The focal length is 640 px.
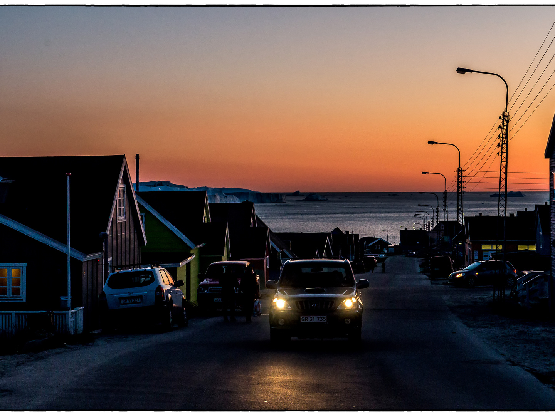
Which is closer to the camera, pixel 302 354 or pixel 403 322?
pixel 302 354

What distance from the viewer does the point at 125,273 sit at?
17.6 m

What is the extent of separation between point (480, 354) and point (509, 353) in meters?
1.18

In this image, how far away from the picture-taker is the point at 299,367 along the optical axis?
37.3 ft

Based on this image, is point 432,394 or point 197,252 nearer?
point 432,394

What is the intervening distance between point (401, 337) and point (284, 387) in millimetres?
7284

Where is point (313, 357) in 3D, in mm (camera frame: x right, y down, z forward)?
(711, 2924, 12523)

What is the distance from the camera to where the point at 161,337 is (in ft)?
53.2

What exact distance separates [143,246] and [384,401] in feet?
76.4

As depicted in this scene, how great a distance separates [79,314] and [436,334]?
385 inches

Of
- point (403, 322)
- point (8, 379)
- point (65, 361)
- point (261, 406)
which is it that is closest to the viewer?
point (261, 406)

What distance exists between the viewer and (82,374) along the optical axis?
10730 millimetres

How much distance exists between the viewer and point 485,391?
9.53 metres

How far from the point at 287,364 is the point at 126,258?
14975 mm

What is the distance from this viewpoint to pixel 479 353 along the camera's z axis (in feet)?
44.5

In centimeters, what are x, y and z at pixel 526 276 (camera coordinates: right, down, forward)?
(1113, 306, 2869)

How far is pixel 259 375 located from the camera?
34.4 feet

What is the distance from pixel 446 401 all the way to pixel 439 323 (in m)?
12.2

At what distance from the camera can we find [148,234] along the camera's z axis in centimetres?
3301

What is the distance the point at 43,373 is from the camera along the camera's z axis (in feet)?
36.2

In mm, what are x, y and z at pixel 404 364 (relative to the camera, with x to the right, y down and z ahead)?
(2304, 2858, 11669)

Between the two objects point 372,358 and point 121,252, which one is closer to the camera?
point 372,358

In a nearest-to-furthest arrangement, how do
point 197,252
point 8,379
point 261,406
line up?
point 261,406 < point 8,379 < point 197,252
